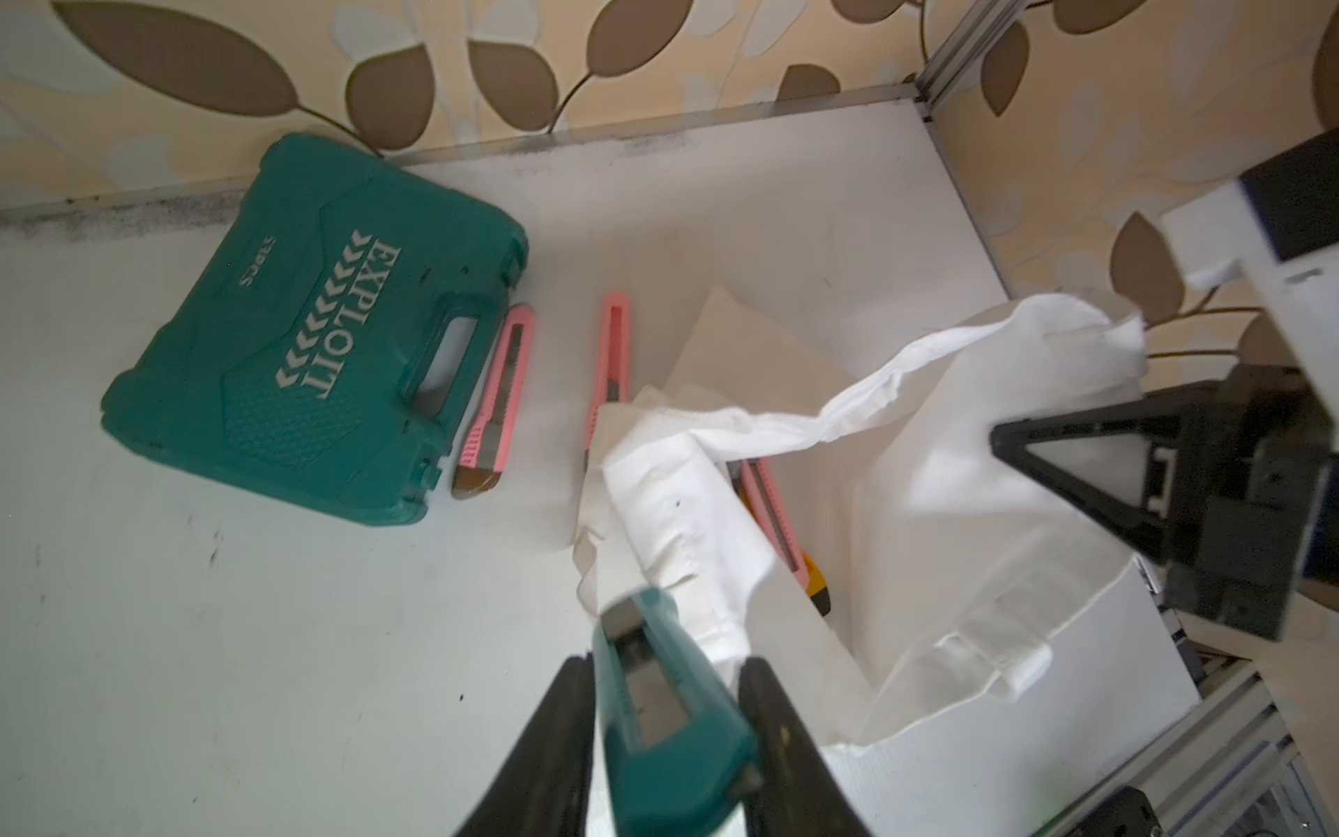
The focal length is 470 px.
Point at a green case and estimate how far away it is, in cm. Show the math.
Position in the image: (267, 390)
Edges: (250, 489), (383, 162)
Size in the image = √((383 − 250)² + (489 − 162)²) = 353 px
Physical size ≈ 23.9 cm
Depth = focal length × physical size ÷ size in the image = 470 × 23.9 ÷ 353 = 31.8 cm
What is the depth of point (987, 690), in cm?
19.6
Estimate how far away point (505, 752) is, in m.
0.331
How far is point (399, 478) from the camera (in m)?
0.310
